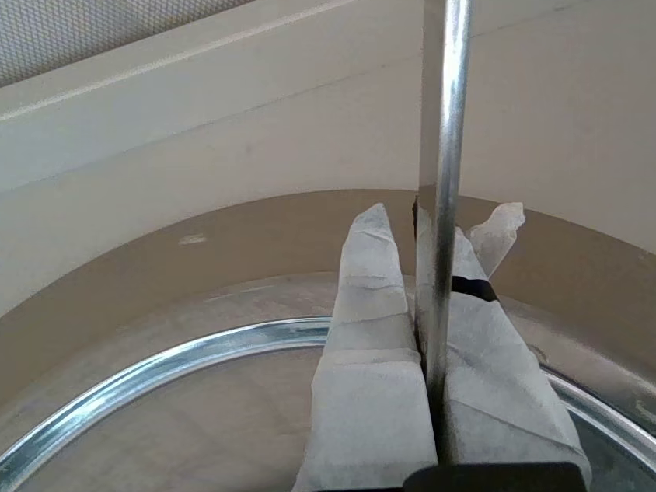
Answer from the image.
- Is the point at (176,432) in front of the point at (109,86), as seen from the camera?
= Yes
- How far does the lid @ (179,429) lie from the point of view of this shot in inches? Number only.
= 5.4
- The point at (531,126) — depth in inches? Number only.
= 6.1
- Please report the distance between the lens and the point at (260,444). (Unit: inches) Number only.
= 5.2
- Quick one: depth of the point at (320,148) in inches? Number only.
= 6.6
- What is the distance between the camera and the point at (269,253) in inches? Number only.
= 5.9
